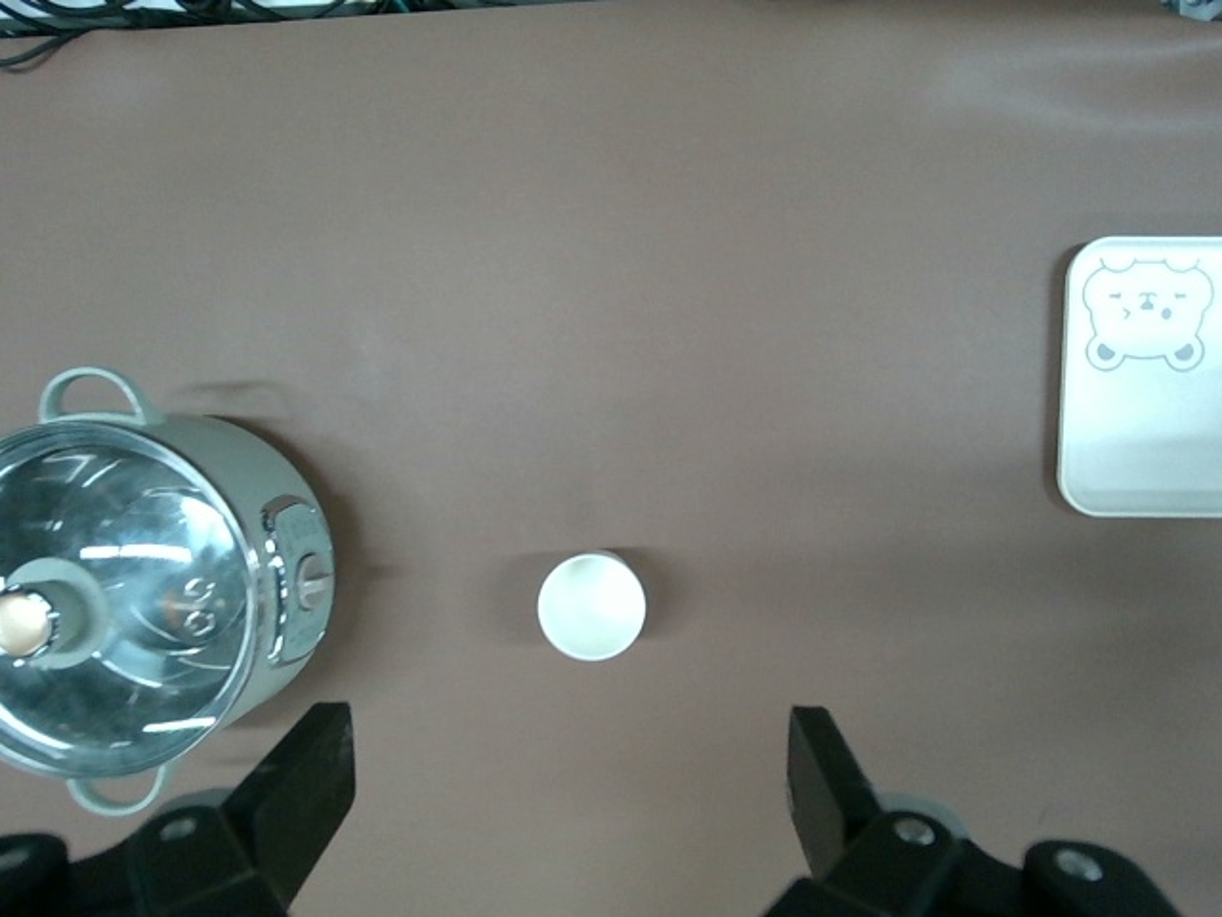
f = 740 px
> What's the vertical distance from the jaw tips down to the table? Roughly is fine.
To bring its tips level with the table, the hand must descend 45 centimetres.
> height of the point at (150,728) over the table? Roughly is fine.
Measured up from the table, the point at (150,728) is at 10 centimetres.
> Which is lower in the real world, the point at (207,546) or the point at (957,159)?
The one that's lower is the point at (957,159).
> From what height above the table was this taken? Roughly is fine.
The camera is 61 centimetres above the table.
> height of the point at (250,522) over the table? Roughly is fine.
Measured up from the table, the point at (250,522) is at 12 centimetres.
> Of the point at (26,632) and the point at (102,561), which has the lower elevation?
The one that's lower is the point at (102,561).
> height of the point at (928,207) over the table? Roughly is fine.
The point at (928,207) is 0 centimetres above the table.
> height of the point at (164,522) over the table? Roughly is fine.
Measured up from the table, the point at (164,522) is at 5 centimetres.
